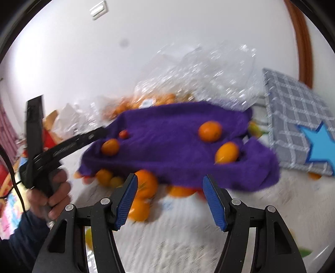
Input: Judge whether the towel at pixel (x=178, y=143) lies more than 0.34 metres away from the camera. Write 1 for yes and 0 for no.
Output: 0
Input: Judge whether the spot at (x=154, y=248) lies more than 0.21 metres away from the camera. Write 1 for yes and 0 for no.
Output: 0
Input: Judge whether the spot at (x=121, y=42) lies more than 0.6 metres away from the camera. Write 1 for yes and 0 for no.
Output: 0
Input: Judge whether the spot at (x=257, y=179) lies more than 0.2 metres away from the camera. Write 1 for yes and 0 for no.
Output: 0
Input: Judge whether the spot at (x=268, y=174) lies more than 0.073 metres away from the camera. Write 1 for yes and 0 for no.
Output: 1
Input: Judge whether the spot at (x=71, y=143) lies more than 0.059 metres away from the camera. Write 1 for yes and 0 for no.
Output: 1
